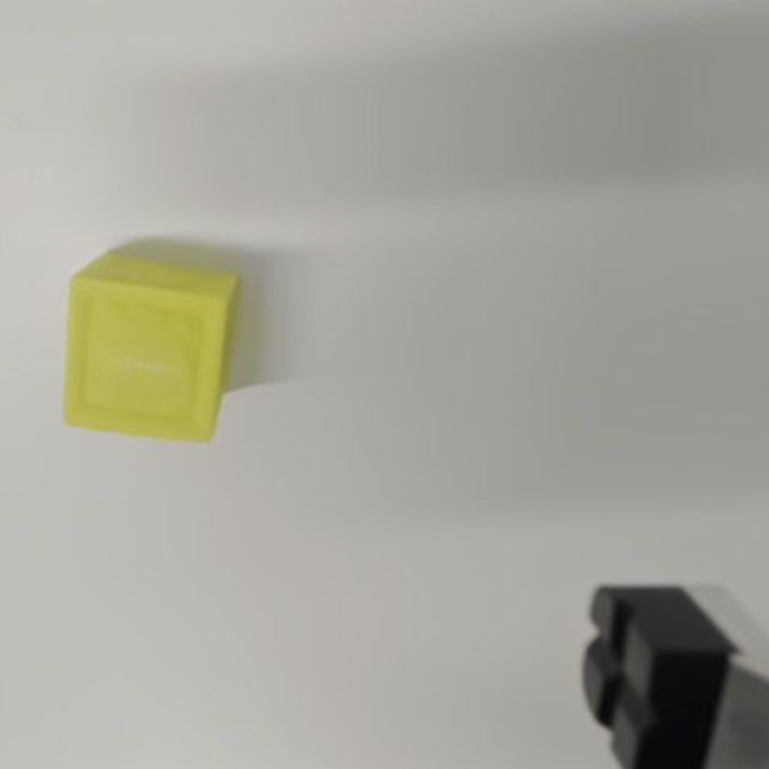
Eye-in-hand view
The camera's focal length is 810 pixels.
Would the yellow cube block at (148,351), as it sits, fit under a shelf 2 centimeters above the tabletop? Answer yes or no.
no
